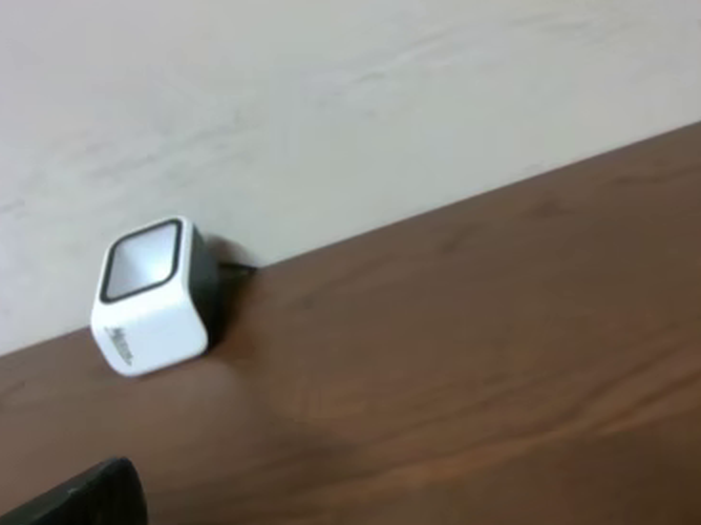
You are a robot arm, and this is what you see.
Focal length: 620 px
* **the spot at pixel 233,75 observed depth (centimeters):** 55.0
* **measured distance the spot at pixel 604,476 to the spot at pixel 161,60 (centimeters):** 47.3
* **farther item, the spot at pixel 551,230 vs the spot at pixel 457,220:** spot at pixel 457,220
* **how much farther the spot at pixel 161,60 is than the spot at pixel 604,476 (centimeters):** 28.2
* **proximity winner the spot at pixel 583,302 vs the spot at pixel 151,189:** spot at pixel 583,302
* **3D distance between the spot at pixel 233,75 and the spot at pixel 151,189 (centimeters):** 13.6
